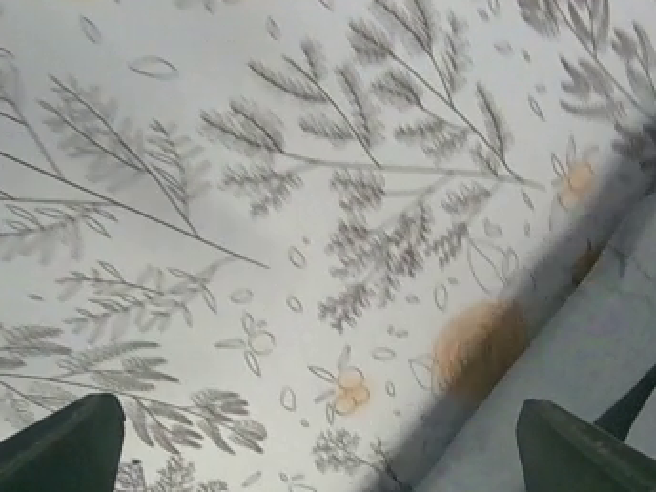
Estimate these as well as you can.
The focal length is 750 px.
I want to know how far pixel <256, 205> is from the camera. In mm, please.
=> 221
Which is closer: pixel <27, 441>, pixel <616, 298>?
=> pixel <27, 441>
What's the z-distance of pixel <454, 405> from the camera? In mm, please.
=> 275
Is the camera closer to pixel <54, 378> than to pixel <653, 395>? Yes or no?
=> Yes
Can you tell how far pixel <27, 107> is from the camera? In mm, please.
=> 190
